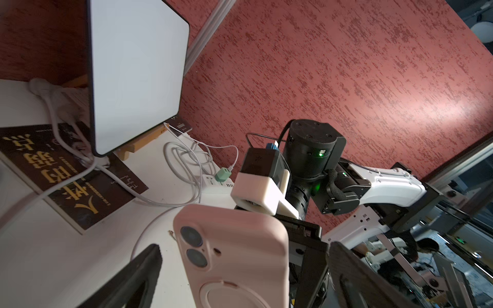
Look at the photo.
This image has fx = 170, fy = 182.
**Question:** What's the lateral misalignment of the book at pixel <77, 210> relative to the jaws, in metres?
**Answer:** 0.270 m to the left

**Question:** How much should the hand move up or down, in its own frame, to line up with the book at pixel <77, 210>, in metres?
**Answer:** 0.115 m down

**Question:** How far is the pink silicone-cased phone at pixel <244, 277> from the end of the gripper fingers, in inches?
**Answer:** 1.0 in

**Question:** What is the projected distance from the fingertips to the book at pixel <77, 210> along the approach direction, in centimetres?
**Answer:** 14.8 cm

